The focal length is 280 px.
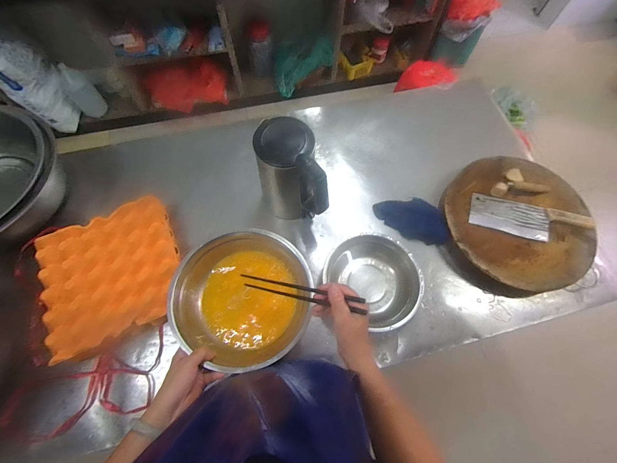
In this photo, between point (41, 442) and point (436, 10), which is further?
point (436, 10)

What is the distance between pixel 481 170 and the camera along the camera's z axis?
793 mm

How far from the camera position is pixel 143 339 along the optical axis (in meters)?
0.680

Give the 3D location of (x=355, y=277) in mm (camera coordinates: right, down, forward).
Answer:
(119, 115, 706)

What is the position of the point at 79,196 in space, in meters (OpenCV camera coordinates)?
(-0.664, -0.100, 0.816)

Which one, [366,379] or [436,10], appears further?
[436,10]

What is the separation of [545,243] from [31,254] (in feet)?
4.142

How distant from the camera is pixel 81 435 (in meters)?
0.613

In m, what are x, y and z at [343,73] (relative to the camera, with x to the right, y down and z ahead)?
(0.244, -1.112, 1.985)

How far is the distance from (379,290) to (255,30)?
6.224 ft

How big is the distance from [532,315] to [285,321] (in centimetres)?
63.7

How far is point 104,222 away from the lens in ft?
2.258

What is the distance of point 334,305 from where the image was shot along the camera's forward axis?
45.4 centimetres

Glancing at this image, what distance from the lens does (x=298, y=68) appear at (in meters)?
1.802

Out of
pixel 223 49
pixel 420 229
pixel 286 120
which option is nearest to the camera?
pixel 286 120

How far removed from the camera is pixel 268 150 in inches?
22.91

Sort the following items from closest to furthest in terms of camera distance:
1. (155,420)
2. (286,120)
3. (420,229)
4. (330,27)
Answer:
(155,420)
(286,120)
(420,229)
(330,27)

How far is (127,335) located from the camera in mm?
666

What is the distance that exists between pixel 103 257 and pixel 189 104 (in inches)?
53.92

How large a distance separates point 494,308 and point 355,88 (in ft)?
6.116

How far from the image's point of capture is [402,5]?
185.9 cm

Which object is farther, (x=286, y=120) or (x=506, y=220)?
(x=506, y=220)

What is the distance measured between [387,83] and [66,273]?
2238 mm
